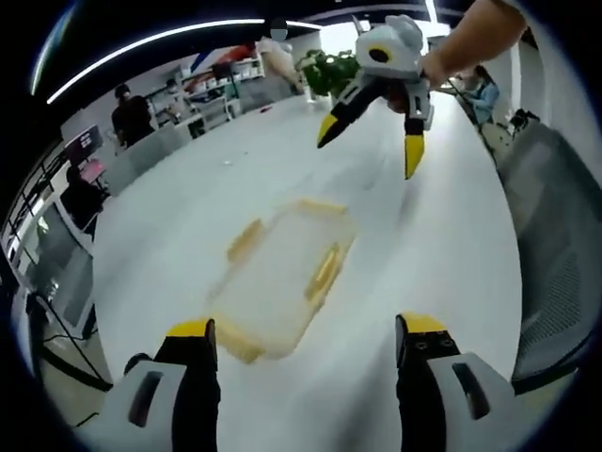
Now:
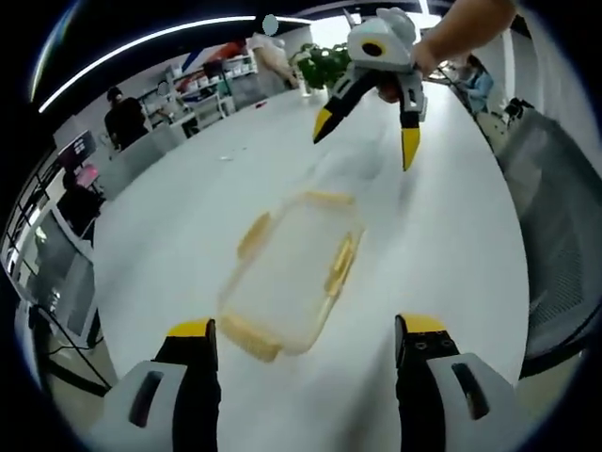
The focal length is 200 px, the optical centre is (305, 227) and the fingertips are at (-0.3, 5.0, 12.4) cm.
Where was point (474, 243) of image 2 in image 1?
[470, 256]
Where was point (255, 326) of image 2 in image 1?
[239, 329]
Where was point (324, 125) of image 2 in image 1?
[328, 131]
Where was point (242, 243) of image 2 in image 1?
[232, 247]
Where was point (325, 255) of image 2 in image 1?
[312, 264]
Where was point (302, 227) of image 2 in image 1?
[292, 235]
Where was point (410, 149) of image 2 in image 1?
[413, 158]
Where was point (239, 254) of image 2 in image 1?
[229, 257]
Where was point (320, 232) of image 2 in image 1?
[309, 240]
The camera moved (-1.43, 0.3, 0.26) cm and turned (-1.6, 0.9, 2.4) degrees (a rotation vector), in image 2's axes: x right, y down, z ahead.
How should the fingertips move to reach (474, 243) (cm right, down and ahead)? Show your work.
In image 1: (470, 256)
Lens distortion: too large to triangulate
Depth ≈ 17.2 cm
Right of the camera ≈ 19.8 cm
Down from the camera ≈ 1.9 cm
Offset = (right, down, depth) - fingertips = (19.8, 1.9, 17.2) - (-0.3, 5.0, 12.4) = (20.1, -3.1, 4.8) cm
Would the fingertips close on that exact spot? no
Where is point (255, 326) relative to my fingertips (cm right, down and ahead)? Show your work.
In image 1: (239, 329)
Lens distortion: too large to triangulate
Depth ≈ 16.4 cm
Right of the camera ≈ -4.7 cm
Down from the camera ≈ 9.2 cm
Offset = (right, down, depth) - fingertips = (-4.7, 9.2, 16.4) - (-0.3, 5.0, 12.4) = (-4.4, 4.2, 4.0) cm
Would the fingertips close on that exact spot? no
